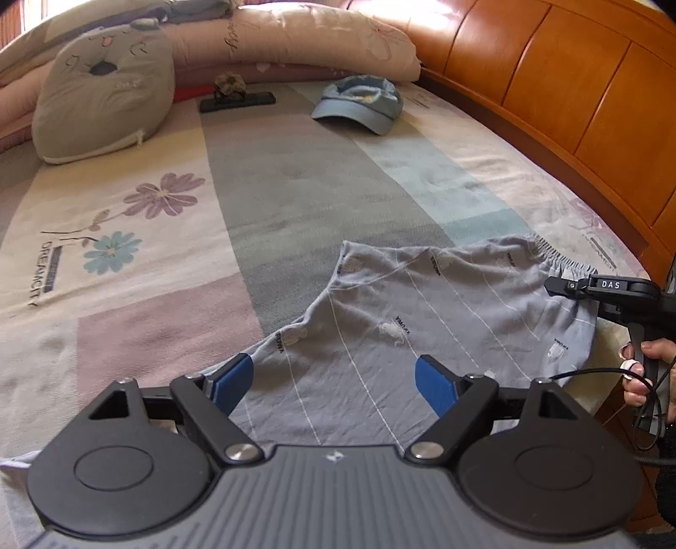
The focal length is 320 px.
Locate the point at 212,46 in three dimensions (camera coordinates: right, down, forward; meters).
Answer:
(-0.277, -0.541, 0.522)

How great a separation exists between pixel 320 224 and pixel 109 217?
267mm

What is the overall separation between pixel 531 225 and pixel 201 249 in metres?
0.46

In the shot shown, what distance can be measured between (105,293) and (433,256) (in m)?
0.33

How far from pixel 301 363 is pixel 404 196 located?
0.28 meters

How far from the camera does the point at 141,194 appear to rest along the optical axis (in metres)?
0.34

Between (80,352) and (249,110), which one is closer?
(80,352)

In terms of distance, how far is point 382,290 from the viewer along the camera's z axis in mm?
286

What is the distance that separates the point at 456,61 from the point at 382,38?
0.824ft

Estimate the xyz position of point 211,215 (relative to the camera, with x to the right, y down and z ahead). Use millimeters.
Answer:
(-140, -79, 332)

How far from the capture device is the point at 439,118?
2.192 feet

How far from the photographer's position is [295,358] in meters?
0.23

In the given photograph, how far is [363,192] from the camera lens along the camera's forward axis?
394 millimetres

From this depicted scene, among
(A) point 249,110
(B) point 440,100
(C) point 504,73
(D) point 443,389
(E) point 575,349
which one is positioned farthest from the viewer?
(B) point 440,100

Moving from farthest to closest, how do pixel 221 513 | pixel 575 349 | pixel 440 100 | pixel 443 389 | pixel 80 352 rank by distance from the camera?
pixel 440 100 → pixel 575 349 → pixel 80 352 → pixel 443 389 → pixel 221 513

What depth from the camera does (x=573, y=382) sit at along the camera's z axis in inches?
9.84

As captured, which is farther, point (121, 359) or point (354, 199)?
point (354, 199)

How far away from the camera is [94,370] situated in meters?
0.20

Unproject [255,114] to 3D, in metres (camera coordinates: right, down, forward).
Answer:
(-0.153, -0.328, 0.530)

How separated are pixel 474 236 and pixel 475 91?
0.68 metres

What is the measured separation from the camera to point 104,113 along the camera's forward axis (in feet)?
1.22

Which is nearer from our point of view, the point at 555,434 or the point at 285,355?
the point at 555,434

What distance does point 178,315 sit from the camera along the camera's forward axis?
0.809ft
